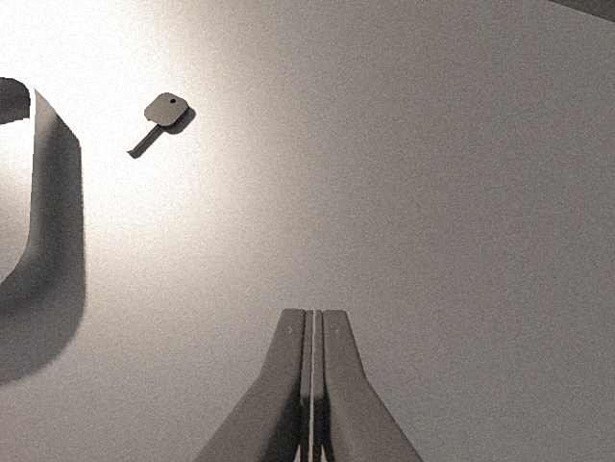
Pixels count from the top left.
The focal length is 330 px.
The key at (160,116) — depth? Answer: 21.7 cm
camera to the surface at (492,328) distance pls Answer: 16.1 cm
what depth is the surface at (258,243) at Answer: 18.3 cm
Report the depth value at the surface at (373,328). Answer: 16.3 cm
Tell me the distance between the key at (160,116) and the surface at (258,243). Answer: 11.1 cm
